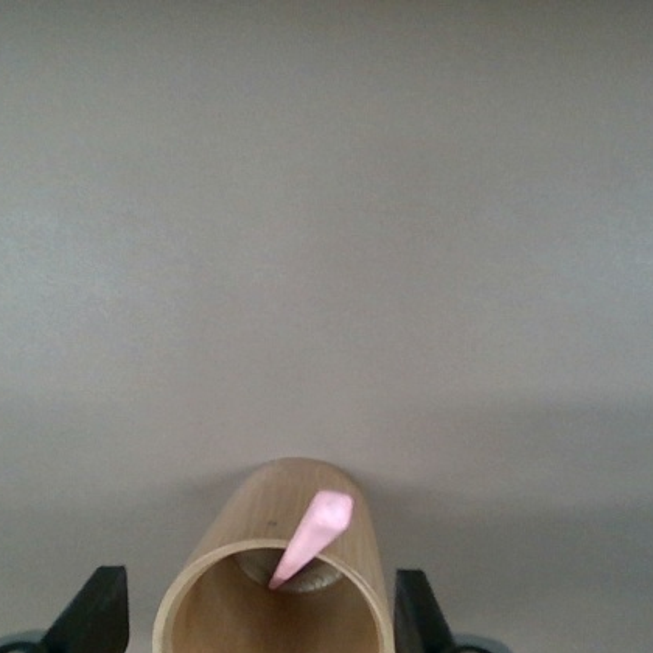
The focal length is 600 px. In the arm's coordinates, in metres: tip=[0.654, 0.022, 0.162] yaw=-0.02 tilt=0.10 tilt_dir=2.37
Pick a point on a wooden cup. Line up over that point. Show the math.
Wooden cup: pixel (277, 636)
Going straight down, the gripper lands at: (283, 538)
Error right in the image: about -0.011 m
Error up in the image: about -0.066 m
Image right, in the arm's axes = (cos(yaw), sin(yaw)) = (cos(-0.02), sin(-0.02)) = (1.000, -0.020)
Image up, in the arm's axes = (-sin(yaw), cos(yaw)) = (0.020, 1.000)
Move = error right * image right + error up * image up = -0.011 * (1.000, -0.020) + (-0.066) * (0.020, 1.000) = (-0.012, -0.066) m
Goal = tip + move = (0.654, 0.022) + (-0.012, -0.066) = (0.642, -0.044) m
Distance to move = sqrt((-0.012)^2 + (-0.066)^2) = 0.067 m
Lined up to begin with (within 0.02 m)? 0.067 >= 0.02, so no
